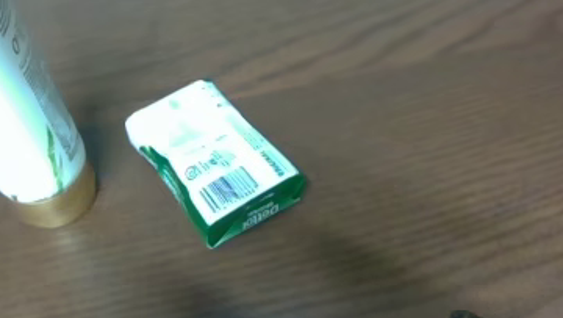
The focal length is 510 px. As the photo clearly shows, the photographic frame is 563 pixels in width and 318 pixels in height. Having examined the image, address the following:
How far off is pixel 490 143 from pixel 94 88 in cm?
23.7

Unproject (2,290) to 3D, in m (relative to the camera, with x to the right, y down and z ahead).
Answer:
(-0.135, 0.064, 0.227)

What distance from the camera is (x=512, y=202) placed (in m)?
0.265

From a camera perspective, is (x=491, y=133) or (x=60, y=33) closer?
(x=491, y=133)

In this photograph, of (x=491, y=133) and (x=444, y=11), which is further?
(x=444, y=11)

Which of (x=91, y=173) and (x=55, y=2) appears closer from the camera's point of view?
(x=91, y=173)

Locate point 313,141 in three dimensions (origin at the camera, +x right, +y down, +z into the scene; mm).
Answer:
(16, -10, 292)

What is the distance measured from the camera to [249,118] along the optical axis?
30.4 centimetres

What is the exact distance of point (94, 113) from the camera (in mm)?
307

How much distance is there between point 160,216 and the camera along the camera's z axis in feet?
0.840

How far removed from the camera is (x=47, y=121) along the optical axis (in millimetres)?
213

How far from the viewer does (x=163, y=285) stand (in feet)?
0.757

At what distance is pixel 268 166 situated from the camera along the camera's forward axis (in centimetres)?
24.1

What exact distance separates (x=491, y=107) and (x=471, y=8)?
0.098 meters

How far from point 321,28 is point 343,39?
0.062ft

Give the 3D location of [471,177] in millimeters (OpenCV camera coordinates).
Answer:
(93, 10, 275)

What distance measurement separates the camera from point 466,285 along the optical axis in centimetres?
23.6

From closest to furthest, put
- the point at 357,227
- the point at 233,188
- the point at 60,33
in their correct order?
the point at 233,188 < the point at 357,227 < the point at 60,33

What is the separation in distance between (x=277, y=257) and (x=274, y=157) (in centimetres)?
4.7

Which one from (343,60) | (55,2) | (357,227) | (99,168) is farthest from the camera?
(55,2)

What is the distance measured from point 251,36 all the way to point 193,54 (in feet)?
0.139

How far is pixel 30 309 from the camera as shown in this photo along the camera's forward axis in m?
0.221
